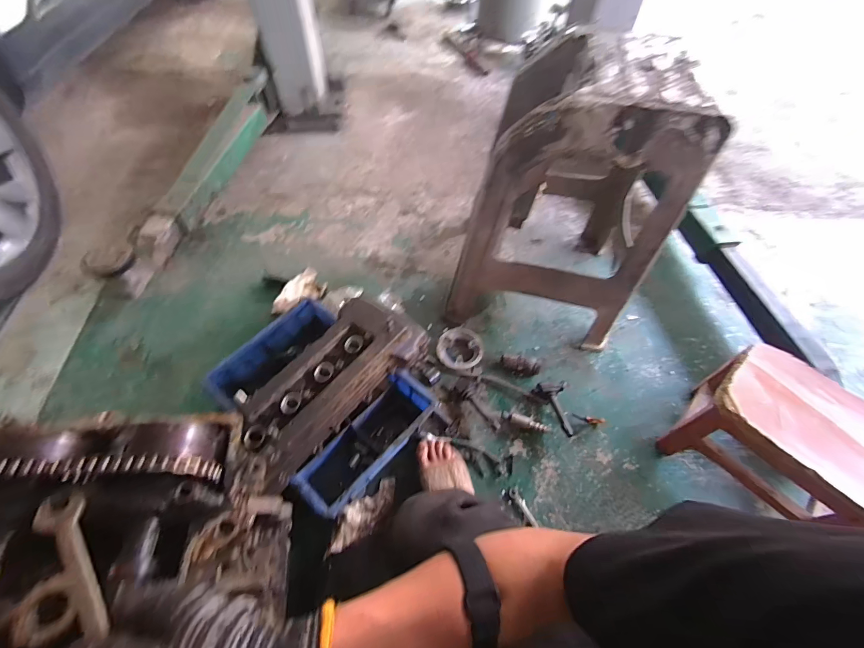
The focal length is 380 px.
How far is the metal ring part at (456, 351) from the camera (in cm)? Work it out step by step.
Edge pixels: (435, 350), (484, 350)
True size ~ 12.7 cm
Apparent size = 484 - 435 = 49 px
Distance from the camera = focal length * true size / apparent size = 380 * 12.7 / 49 = 98.5 cm
